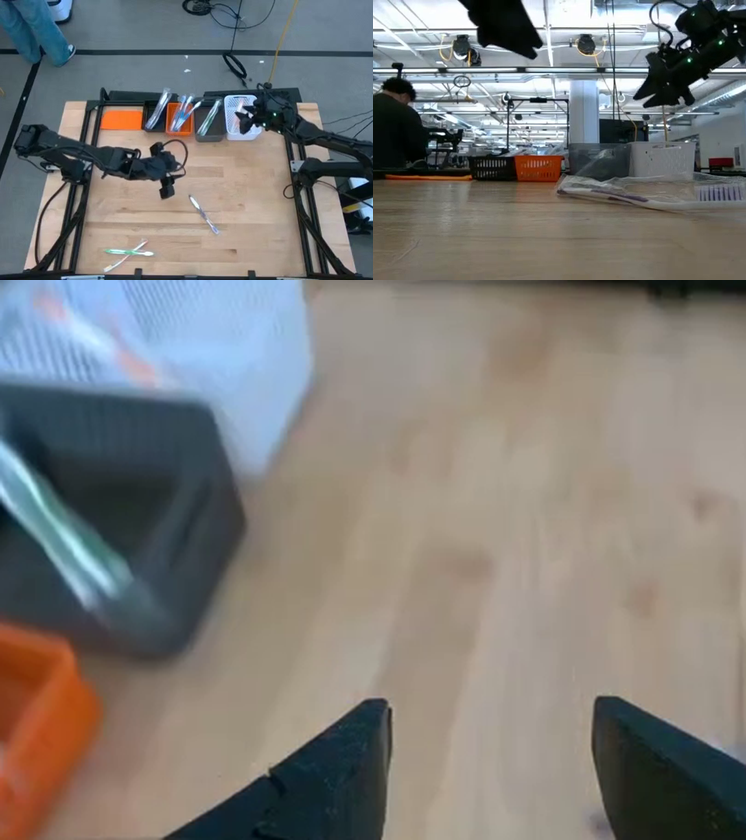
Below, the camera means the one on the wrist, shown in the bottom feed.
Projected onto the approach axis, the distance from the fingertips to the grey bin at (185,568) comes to 0.214 meters.
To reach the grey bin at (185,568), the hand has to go left.
